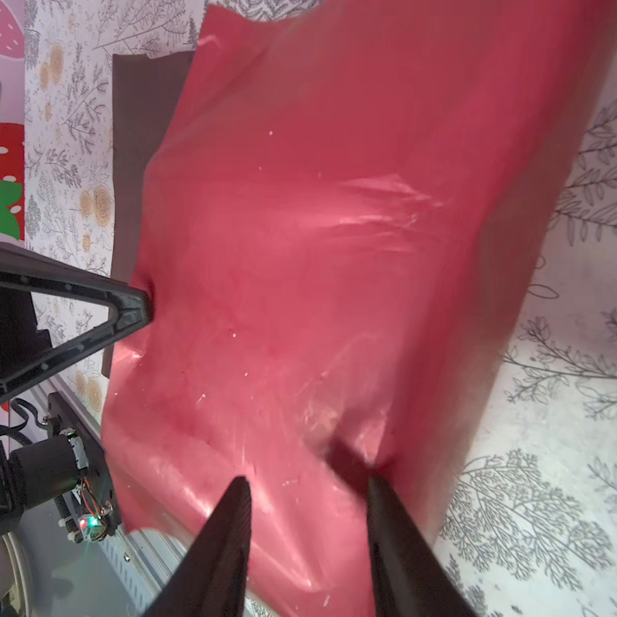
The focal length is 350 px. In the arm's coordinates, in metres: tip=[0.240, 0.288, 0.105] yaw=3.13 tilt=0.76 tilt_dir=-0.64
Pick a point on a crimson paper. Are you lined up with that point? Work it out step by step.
Crimson paper: pixel (303, 240)
Where the gripper would land, going straight down: (343, 467)
Offset right in the image: about -0.008 m
Offset up in the image: about 0.067 m
Image right, in the arm's axes = (cos(yaw), sin(yaw)) = (cos(3.13), sin(3.13)) = (-1.000, 0.012)
Image up, in the arm's axes = (-sin(yaw), cos(yaw)) = (-0.012, -1.000)
Move = offset right * image right + offset up * image up = -0.008 * (-1.000, 0.012) + 0.067 * (-0.012, -1.000) = (0.007, -0.067) m
Target = tip + move = (0.240, 0.288) + (0.007, -0.067) = (0.247, 0.221) m
Distance to move = sqrt(0.007^2 + (-0.067)^2) = 0.067 m
Lined up (within 0.02 m)? 0.067 >= 0.02, so no
